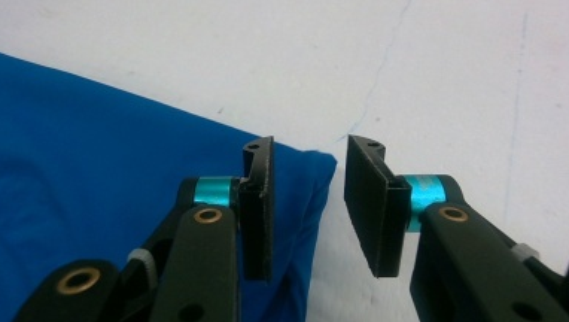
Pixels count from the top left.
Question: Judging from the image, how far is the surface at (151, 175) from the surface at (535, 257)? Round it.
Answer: Roughly 15 cm

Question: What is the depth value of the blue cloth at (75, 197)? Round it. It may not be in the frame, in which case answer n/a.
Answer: Roughly 15 cm

